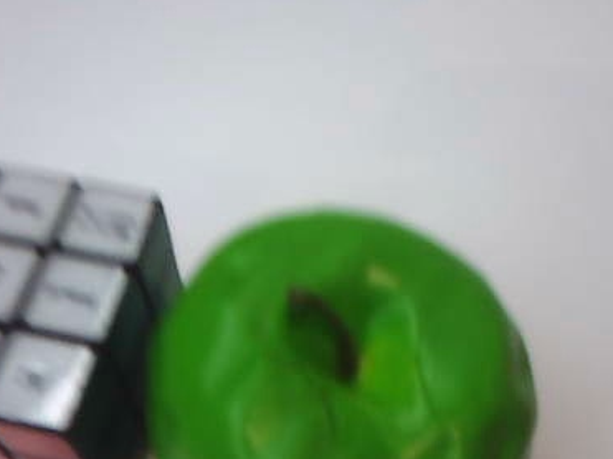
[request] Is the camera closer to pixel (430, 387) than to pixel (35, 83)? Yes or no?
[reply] yes
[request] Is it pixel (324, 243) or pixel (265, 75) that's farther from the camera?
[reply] pixel (265, 75)
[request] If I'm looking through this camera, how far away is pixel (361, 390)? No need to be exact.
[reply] 13 cm
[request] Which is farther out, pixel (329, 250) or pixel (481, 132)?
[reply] pixel (481, 132)
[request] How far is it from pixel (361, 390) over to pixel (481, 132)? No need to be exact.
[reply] 15 cm
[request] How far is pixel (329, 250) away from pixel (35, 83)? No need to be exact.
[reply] 17 cm
